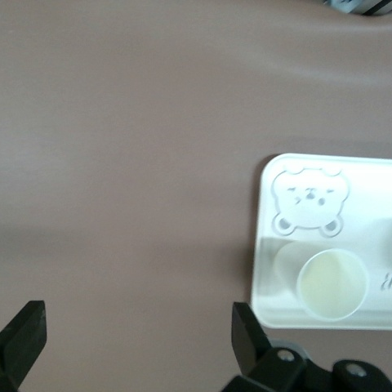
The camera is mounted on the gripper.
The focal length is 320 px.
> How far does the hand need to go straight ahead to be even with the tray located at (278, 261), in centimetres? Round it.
22 cm.
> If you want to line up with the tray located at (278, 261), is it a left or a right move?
Right.
